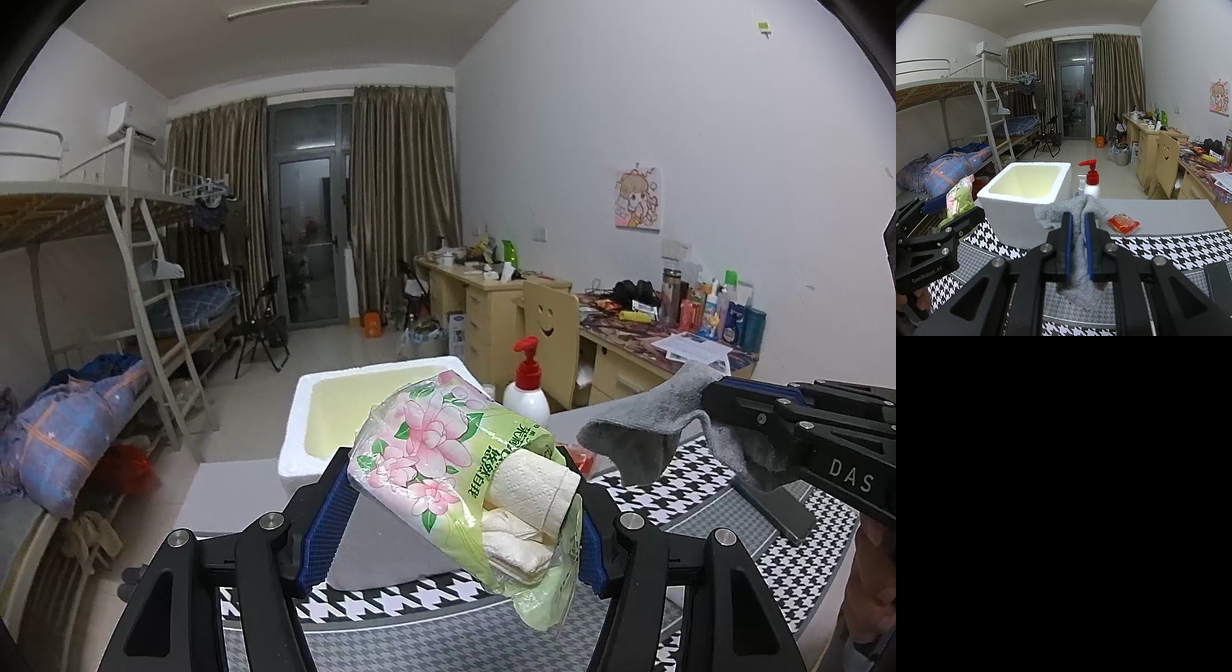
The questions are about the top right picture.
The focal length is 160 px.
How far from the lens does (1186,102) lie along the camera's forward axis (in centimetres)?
140.1

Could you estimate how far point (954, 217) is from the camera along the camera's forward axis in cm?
13.0

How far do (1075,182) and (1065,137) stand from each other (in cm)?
224.7

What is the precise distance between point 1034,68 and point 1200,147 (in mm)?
3772

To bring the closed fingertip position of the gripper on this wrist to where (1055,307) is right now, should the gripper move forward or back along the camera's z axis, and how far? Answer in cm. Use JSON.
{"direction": "forward", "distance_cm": 8.4}

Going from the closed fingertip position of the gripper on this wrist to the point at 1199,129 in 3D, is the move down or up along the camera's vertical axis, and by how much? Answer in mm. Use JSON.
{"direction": "up", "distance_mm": 479}

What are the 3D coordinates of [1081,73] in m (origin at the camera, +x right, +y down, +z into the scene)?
(0.374, -2.330, 3.354)

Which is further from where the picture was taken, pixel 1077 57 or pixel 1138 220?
pixel 1077 57

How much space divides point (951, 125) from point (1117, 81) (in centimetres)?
349.4

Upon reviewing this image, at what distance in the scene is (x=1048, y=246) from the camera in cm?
7.7

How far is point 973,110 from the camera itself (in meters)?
2.623

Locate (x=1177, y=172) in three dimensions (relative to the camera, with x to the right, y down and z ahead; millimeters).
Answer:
(792, 20, 906)

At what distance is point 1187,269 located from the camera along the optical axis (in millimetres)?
221

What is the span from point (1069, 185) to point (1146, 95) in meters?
3.560

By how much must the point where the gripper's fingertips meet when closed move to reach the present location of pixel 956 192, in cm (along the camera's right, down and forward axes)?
(-13.5, -1.8, 2.0)

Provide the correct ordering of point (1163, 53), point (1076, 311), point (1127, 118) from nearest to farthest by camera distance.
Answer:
point (1076, 311) → point (1163, 53) → point (1127, 118)

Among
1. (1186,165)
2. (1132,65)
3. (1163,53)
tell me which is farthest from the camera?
(1132,65)

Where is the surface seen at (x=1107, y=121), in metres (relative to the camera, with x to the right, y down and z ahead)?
(0.996, -1.097, 3.490)

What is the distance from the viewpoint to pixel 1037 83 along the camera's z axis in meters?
3.120

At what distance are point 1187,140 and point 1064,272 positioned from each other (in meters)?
2.059

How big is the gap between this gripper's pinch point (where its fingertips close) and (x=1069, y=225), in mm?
29

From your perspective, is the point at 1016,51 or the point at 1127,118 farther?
the point at 1016,51

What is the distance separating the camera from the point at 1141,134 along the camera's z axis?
1.808 metres

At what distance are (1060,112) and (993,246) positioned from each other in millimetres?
3842

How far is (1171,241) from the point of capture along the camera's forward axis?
311 millimetres

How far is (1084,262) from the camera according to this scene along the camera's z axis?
8.4cm

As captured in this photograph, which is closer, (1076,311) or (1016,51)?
(1076,311)
